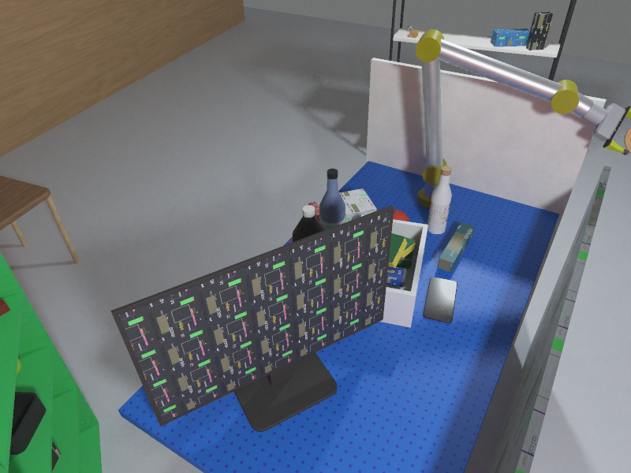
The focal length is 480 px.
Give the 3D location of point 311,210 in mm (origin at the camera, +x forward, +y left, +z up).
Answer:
(1173, 11, 62)

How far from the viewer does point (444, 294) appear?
1.363 metres

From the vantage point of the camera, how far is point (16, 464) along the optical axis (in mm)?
1251

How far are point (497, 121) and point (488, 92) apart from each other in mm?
99

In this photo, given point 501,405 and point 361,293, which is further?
point 501,405

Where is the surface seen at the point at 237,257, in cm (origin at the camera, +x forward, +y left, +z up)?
(261.0, 41.9, -11.3)

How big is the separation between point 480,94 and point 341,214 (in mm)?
633

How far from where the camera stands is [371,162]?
1941 mm

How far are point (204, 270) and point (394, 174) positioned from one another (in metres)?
1.184

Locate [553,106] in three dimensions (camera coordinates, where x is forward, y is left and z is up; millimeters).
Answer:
(1369, -673, 369)

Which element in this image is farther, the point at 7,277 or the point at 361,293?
the point at 7,277

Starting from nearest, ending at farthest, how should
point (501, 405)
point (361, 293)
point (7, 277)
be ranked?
point (361, 293) → point (7, 277) → point (501, 405)

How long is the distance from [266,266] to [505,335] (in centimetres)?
71.2

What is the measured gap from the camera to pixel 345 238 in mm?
968

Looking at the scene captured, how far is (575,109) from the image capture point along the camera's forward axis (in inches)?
53.72

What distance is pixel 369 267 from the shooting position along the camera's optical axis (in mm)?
1063

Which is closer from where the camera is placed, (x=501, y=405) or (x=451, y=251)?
(x=451, y=251)

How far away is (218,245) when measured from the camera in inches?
105.93

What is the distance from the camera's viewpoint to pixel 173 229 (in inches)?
110.64

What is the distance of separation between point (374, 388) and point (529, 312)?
1412 mm

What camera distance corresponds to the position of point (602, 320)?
221.6 centimetres

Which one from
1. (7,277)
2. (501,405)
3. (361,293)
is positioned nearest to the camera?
(361,293)

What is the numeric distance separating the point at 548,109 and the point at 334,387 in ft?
3.478
